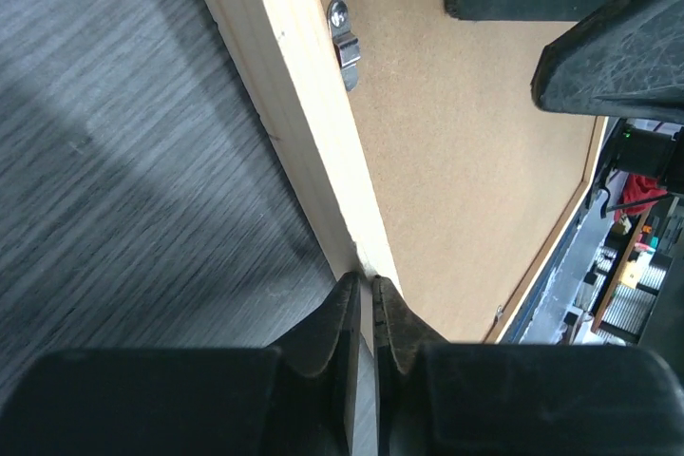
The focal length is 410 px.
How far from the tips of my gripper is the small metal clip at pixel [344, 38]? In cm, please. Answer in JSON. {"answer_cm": 8.0}
